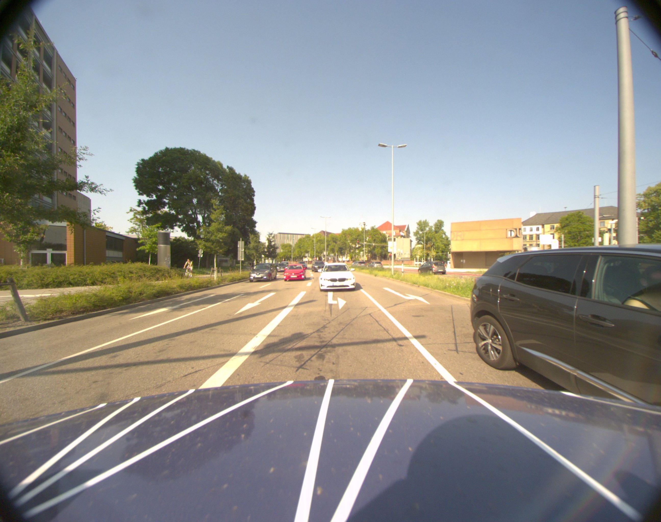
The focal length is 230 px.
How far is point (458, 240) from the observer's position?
122ft

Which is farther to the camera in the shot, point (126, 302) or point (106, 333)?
point (126, 302)

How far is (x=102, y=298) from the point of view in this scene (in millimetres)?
8271

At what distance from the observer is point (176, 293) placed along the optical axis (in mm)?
11710

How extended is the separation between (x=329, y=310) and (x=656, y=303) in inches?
257

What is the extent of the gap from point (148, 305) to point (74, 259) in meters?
17.8

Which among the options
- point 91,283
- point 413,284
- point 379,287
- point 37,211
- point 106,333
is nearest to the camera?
point 106,333

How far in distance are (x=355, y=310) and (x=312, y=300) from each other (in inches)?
108

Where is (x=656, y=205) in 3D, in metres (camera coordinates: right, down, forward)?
(76.50, -13.70, 54.69)

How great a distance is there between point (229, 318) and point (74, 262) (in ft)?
73.9

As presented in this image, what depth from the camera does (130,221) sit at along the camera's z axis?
63.9 metres

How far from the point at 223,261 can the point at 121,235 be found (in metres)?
21.5

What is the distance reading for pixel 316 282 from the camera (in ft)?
59.8

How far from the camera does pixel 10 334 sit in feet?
18.5

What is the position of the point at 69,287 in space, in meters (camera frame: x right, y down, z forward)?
(-16.10, 1.45, 14.26)

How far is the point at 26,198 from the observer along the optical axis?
235 inches

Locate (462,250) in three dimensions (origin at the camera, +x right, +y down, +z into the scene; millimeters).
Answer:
(20849, -2061, 36992)

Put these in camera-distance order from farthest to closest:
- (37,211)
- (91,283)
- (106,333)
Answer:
(91,283) > (37,211) > (106,333)

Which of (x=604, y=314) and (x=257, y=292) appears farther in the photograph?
(x=257, y=292)

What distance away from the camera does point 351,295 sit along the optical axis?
1113 centimetres

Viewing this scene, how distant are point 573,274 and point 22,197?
1106 centimetres

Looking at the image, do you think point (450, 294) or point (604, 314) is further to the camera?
point (450, 294)

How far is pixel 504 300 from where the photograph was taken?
117 inches
